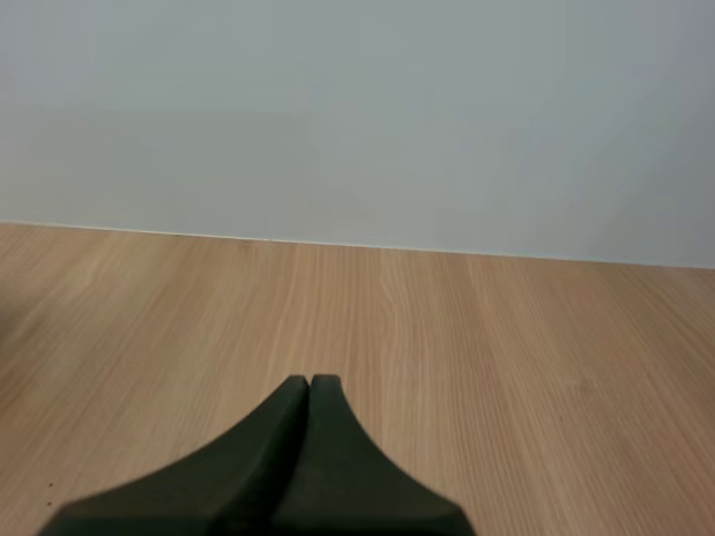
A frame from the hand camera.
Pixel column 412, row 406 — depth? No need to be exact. 29 cm.
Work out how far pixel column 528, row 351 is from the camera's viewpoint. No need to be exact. 33 cm.
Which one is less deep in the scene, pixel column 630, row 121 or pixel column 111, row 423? Pixel column 111, row 423.
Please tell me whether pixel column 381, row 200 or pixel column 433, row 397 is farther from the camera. Pixel column 381, row 200.
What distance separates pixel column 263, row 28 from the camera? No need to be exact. 34 cm.
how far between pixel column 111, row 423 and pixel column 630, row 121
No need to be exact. 44 cm.
